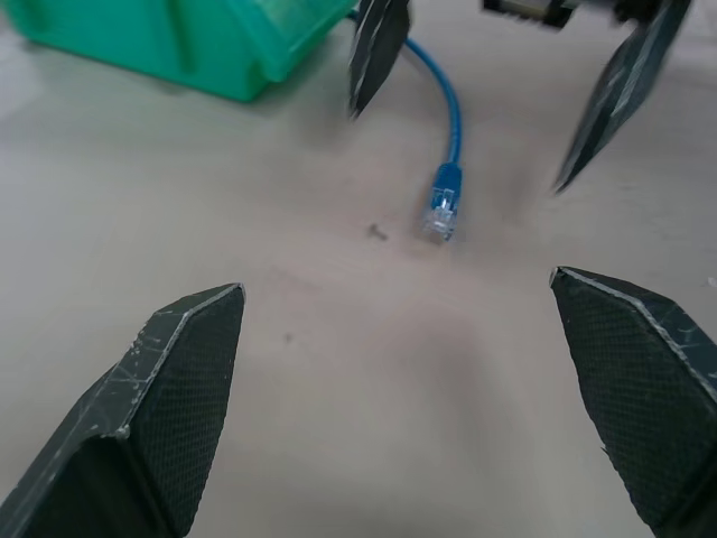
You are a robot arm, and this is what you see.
Question: Report the depth value at pixel (356, 194). [centimeters] Just the number.
Answer: 17.4

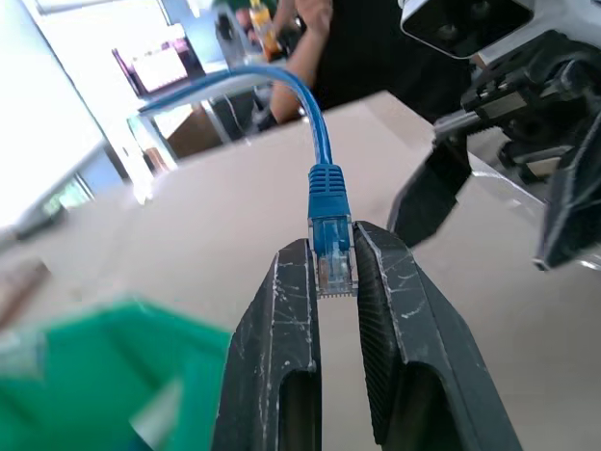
Question: Report the depth value at the person @ (317, 22). [centimeters] Just the number.
Answer: 81.9

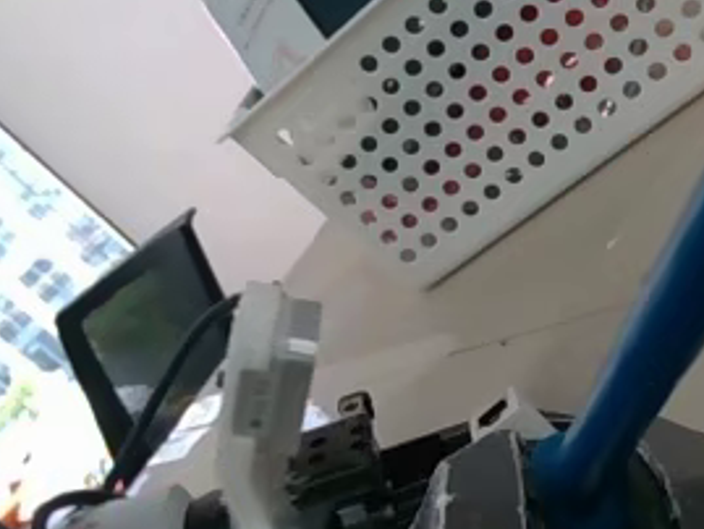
Question: Report the depth value at pixel (624, 454). [centimeters] Just the number.
Answer: 7.7

